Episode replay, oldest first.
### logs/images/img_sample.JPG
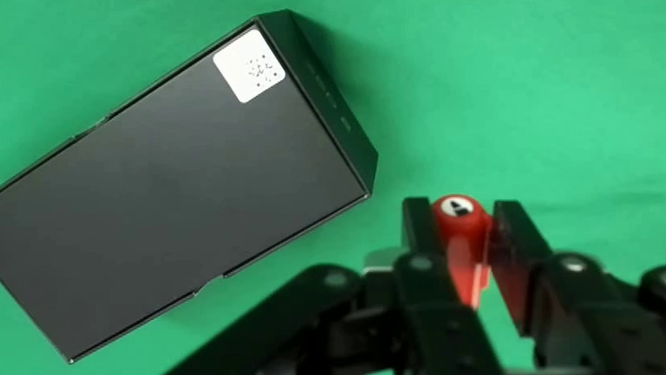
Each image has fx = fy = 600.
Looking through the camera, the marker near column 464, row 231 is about 16 centimetres away.
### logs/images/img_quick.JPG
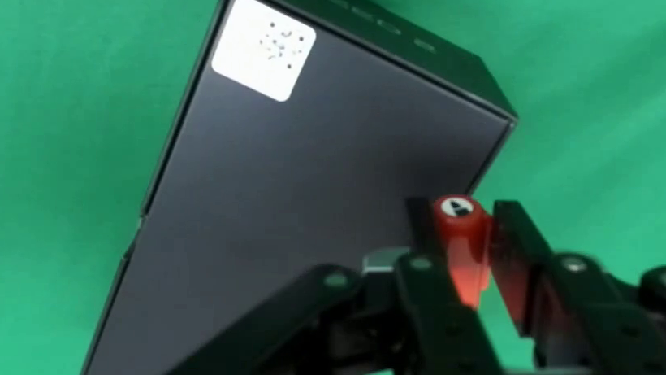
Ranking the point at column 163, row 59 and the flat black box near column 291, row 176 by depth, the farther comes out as the point at column 163, row 59.
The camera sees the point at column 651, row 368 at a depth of 9 centimetres.
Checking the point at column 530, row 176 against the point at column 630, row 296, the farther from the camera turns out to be the point at column 530, row 176.
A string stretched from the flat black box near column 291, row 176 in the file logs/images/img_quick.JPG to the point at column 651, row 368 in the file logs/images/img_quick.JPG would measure 13 centimetres.
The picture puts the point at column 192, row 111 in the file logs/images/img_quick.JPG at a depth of 19 centimetres.
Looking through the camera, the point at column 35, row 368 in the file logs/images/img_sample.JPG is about 44 centimetres away.
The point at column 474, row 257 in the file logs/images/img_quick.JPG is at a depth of 16 centimetres.
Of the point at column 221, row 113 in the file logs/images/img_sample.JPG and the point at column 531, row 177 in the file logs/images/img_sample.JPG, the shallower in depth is the point at column 221, row 113 in the file logs/images/img_sample.JPG.
